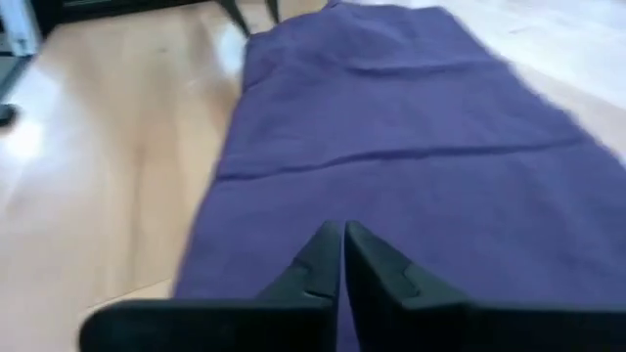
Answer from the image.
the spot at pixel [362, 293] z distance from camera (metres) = 0.081
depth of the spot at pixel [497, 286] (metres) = 0.128
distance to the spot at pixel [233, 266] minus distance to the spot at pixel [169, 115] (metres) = -0.100
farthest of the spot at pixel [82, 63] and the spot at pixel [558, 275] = spot at pixel [82, 63]
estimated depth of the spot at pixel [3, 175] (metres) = 0.202
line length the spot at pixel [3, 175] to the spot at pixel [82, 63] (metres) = 0.184
